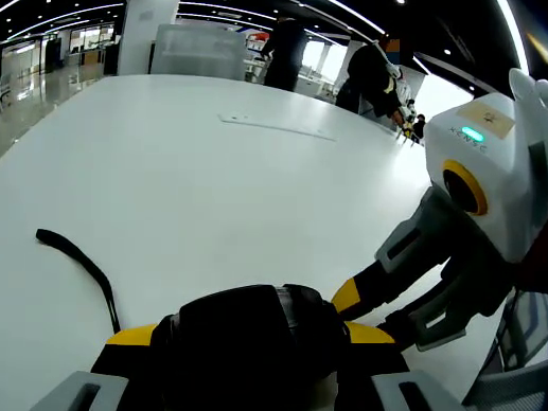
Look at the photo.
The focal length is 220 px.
Depth to the surface at 82,149, please.
24.3cm
I want to know how far the surface at 302,153 is from the camera.
42.8cm
Identify the one closer to the camera: the surface at 253,146 or the case at 247,354.
the case at 247,354
I wonder if the surface at 350,244 is further away from the camera than the surface at 202,232.
yes
From this vantage point, how far off is the surface at 101,149?
25.5cm
